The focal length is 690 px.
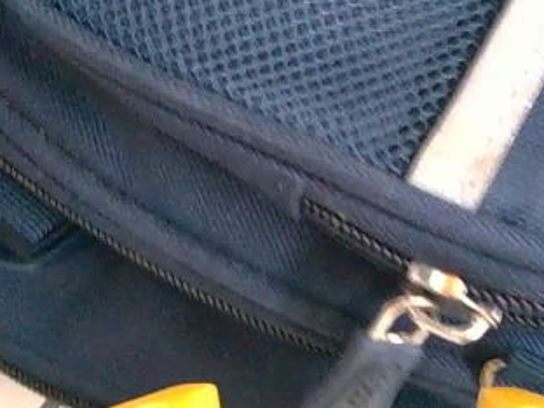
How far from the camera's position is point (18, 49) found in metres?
0.12

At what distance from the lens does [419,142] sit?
88 millimetres

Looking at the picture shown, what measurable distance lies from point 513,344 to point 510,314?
1.2cm

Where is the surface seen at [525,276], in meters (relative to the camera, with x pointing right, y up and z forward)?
(0.032, -0.009, 0.085)

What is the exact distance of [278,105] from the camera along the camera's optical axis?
0.298 feet

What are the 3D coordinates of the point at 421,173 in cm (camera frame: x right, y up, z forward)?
(1.9, 0.4, 8.7)

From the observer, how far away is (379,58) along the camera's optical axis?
0.09 m

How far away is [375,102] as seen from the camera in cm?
9.0

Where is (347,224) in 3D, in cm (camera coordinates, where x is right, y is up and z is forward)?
(1.0, -0.3, 9.1)

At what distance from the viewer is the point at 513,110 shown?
0.09 meters

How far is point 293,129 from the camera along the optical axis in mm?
90

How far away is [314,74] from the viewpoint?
3.61 inches

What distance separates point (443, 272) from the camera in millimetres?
89
